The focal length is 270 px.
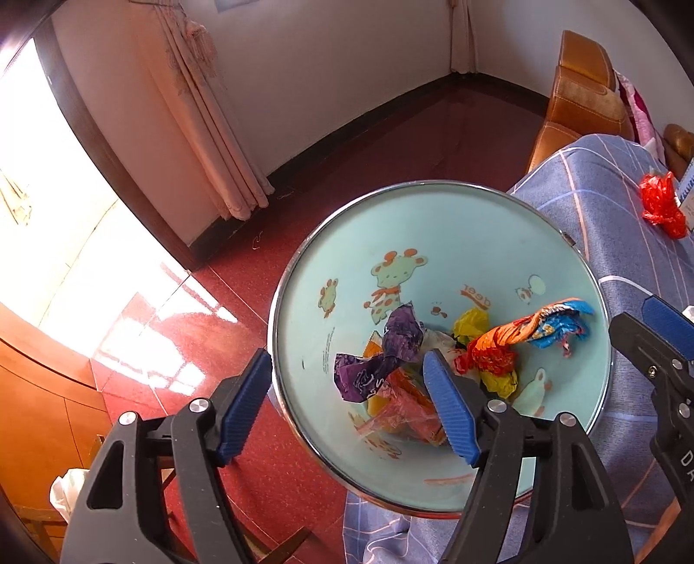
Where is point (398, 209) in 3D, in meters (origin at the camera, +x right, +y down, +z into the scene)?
(0.039, -0.058, 0.199)

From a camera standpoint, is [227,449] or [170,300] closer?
[227,449]

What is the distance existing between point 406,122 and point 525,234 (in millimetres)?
1541

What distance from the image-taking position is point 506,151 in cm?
117.2

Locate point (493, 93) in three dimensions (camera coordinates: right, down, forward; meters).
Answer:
(1.282, -1.684, 1.632)

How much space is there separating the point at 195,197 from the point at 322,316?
867mm

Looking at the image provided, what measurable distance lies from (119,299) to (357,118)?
61.47 inches

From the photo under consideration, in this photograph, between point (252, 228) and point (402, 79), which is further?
point (402, 79)

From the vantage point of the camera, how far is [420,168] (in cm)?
112.9

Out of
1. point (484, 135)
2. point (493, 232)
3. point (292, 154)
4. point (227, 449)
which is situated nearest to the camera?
point (227, 449)

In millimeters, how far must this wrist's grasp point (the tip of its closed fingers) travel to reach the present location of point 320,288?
75

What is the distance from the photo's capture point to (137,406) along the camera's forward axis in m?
0.72

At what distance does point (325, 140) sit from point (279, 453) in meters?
1.29

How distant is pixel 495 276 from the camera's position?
0.757 feet

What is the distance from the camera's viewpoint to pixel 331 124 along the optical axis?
1139mm

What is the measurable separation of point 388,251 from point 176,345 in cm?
92.5

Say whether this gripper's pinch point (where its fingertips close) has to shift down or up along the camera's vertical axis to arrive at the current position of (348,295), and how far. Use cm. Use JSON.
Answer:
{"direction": "up", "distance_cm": 2.6}

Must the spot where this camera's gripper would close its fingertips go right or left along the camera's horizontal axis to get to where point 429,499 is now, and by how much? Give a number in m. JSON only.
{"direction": "right", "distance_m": 0.041}

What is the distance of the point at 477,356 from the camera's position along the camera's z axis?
0.21 metres

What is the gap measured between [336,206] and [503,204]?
36.38 inches

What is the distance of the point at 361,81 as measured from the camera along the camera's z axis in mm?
1084

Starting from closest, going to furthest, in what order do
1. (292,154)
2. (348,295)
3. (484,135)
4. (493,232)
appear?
(493,232) < (348,295) < (292,154) < (484,135)

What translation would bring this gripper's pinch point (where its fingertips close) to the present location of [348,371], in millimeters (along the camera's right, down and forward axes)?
(2, 39, 89)

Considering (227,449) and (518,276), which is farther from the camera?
(518,276)

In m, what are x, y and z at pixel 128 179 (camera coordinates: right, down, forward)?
(-0.680, -0.328, 0.574)

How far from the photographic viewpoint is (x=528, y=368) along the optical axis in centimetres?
20.5

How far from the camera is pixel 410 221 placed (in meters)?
0.21
